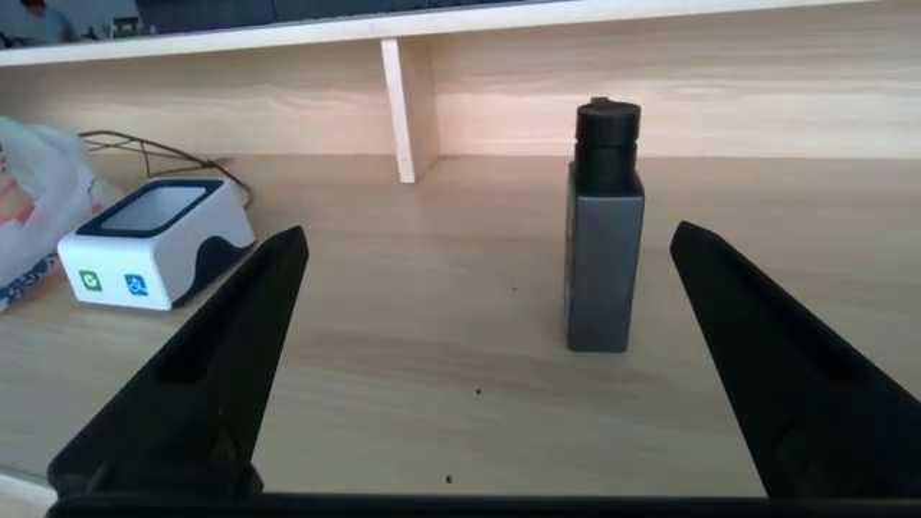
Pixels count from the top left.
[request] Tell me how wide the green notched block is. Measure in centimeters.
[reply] This photo doesn't show any green notched block.
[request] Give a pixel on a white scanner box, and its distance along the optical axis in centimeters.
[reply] (144, 248), 34.0 cm
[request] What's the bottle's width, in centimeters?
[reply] Roughly 3.7 cm.
